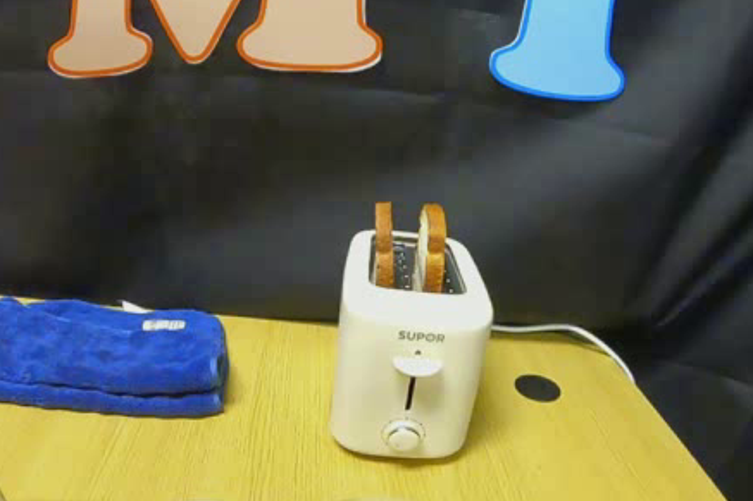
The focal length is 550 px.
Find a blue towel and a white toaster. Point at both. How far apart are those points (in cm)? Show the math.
Blue towel: pixel (57, 353), depth ≈ 50.9 cm
White toaster: pixel (410, 333), depth ≈ 42.1 cm
Offset across the image ≈ 36.3 cm
Depth offset = 50.9 - 42.1 = 8.8 cm
Total distance = √(offset across the image² + depth offset²) = √(36.3² + 8.8²) = 37.4 cm
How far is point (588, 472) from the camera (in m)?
0.47
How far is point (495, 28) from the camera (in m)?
0.55
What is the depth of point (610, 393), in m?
0.60
